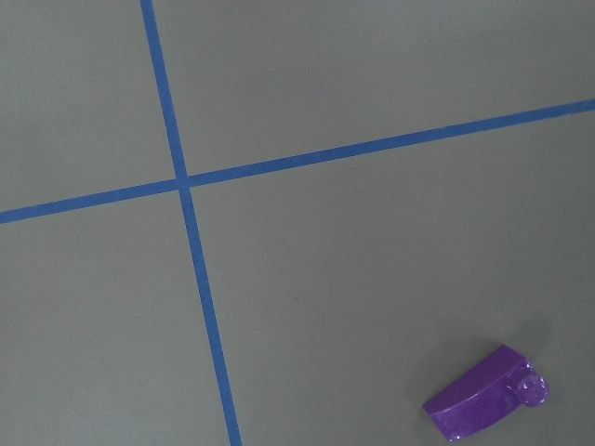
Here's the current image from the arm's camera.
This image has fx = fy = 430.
Give the depth of pixel (x=337, y=169) relative to the camera. [m]

0.381 metres

From where this photo was taken, how far away is pixel (x=486, y=360)? [m]

0.386 metres

Tell me the distance from the viewpoint to pixel (x=191, y=18). [m]

0.372 metres

